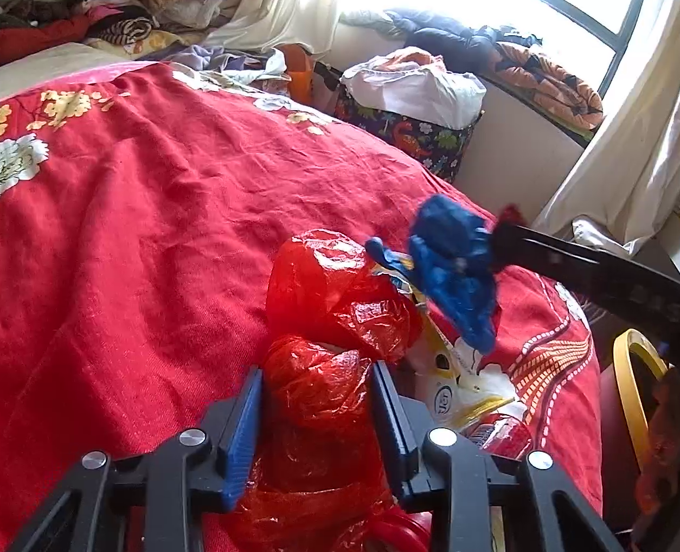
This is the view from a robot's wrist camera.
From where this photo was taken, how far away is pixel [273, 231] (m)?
~0.205 meters.
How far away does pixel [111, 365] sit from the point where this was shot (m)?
~0.090 meters.
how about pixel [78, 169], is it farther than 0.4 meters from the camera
No.
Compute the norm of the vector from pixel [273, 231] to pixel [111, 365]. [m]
~0.133 meters.
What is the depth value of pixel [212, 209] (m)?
~0.186 meters.
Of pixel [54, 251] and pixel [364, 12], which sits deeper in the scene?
Pixel [364, 12].
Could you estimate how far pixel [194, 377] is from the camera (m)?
~0.118 meters.
